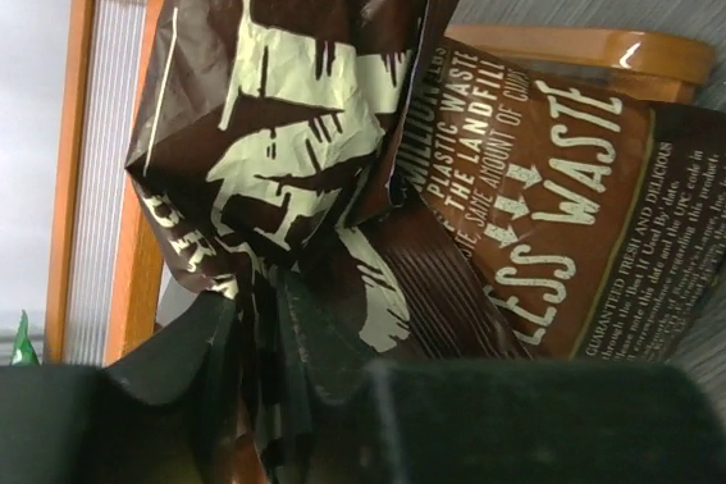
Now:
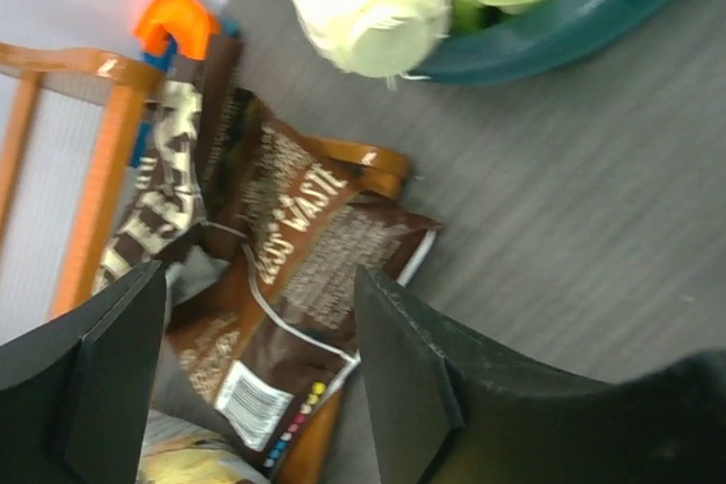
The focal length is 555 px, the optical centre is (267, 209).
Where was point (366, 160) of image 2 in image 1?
[623, 60]
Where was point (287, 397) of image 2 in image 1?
hidden
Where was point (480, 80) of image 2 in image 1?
out of view
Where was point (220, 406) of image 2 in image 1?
hidden
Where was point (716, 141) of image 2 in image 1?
out of view
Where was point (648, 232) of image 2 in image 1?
out of view
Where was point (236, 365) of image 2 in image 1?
hidden
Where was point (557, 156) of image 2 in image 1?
out of view
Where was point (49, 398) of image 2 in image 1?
on the gripper
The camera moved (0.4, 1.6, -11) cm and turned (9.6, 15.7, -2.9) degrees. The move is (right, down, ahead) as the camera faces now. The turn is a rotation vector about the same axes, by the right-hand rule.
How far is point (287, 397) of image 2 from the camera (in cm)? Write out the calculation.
In image 1: hidden, so can't triangulate
Depth by eye: about 28.8 cm
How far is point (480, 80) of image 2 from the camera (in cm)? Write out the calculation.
In image 1: out of view, so can't triangulate
Depth by eye: about 20.8 cm
